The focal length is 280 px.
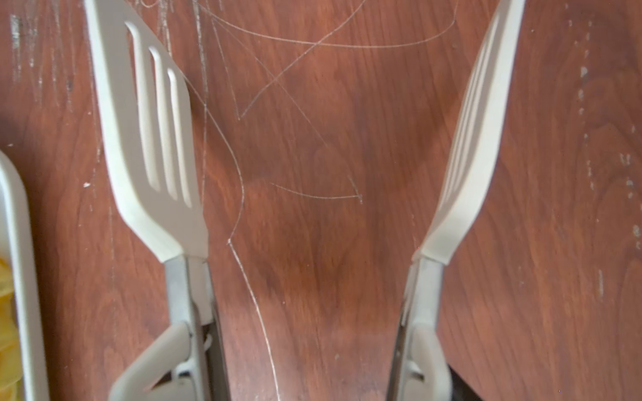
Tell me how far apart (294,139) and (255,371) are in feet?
0.328

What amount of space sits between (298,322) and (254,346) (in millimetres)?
23

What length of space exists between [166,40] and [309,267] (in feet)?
0.388

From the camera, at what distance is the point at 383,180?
0.430 ft

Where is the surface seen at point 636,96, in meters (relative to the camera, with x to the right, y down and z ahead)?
(0.144, -0.044, 0.136)

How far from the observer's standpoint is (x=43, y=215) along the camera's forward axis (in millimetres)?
127

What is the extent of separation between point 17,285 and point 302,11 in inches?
6.53

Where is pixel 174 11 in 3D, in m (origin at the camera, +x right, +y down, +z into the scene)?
(-0.068, -0.082, 0.131)

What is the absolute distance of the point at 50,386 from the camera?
12.4 cm

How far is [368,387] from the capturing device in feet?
0.417

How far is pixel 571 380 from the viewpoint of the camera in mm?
130

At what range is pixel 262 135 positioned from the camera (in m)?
0.130

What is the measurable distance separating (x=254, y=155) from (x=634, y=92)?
0.578 feet

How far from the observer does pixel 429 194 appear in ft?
0.431

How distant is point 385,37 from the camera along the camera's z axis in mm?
133

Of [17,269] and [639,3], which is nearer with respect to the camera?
[17,269]

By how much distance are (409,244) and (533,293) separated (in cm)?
6.0

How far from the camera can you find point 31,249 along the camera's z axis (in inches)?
4.69

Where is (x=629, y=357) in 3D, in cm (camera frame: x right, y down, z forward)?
(13.7, 6.5, 13.1)
